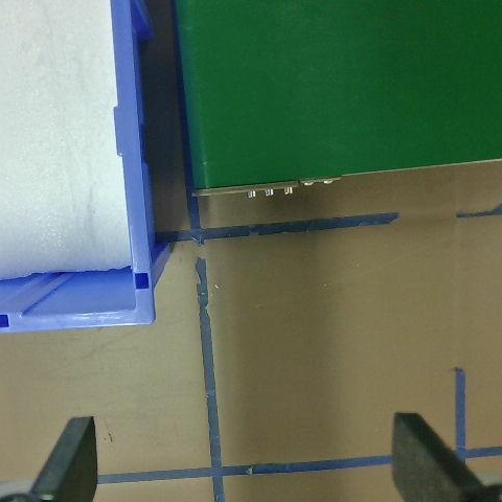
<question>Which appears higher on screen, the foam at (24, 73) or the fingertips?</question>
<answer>the foam at (24, 73)</answer>
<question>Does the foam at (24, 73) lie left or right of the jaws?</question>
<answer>left</answer>
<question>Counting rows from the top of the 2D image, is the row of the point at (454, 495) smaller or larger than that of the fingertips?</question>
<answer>larger</answer>
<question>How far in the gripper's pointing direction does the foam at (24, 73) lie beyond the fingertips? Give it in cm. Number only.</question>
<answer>25.6</answer>
